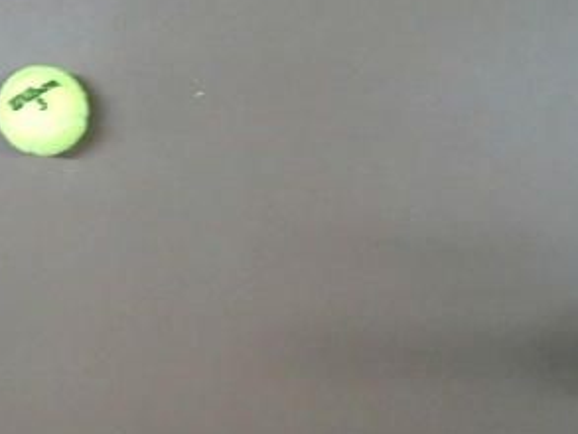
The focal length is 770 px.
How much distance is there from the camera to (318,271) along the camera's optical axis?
0.645 meters

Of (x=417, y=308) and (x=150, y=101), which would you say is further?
(x=417, y=308)

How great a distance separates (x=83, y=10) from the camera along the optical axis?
0.603m

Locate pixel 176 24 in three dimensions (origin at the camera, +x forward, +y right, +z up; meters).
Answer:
(0.612, -0.091, 0.155)

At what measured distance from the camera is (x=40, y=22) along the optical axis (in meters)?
0.600

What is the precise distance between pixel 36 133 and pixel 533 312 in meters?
0.433

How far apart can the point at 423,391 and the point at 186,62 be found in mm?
340

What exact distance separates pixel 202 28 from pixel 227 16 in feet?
0.074

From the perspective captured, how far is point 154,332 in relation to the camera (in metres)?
0.636

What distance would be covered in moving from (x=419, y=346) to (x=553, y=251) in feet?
0.445

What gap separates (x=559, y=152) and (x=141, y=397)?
40.3 cm

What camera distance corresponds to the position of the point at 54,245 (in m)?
0.619

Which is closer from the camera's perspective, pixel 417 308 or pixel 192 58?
pixel 192 58

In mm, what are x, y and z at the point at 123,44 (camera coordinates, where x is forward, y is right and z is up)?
(609, -134, 140)

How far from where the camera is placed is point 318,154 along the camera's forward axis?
0.635 meters

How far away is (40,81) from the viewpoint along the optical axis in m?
0.558

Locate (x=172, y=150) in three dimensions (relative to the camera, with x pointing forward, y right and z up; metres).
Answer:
(0.622, -0.096, 0.054)

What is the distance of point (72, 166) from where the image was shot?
0.614 meters

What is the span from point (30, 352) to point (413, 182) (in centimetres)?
35.0

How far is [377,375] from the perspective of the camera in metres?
0.660
